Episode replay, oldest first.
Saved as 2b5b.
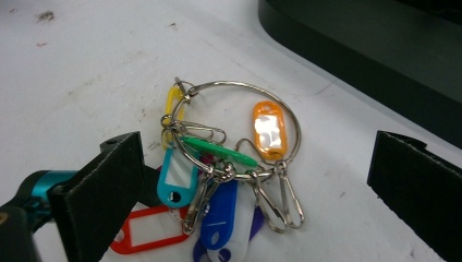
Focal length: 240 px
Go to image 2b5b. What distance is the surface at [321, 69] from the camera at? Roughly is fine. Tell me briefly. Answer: Maybe 8 inches.
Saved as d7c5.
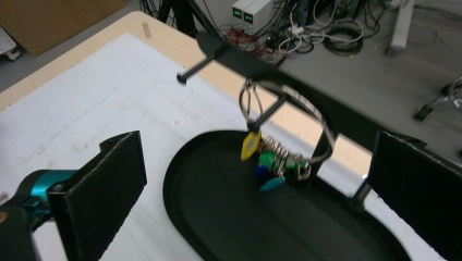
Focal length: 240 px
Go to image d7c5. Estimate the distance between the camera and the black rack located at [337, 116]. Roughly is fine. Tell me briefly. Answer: About 6 inches from the camera.
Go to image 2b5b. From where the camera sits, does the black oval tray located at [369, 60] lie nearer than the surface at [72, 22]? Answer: yes
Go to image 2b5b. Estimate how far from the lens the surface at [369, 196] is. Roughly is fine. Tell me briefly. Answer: Its depth is about 6 inches.
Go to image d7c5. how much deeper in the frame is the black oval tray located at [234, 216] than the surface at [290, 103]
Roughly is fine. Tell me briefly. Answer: 5 inches, approximately.
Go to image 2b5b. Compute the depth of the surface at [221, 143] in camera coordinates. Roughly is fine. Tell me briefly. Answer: Estimated at 6 inches.
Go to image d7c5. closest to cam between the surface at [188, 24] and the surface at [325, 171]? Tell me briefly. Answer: That's the surface at [325, 171].
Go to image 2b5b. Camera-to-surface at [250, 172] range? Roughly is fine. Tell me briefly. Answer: Estimated at 5 inches.
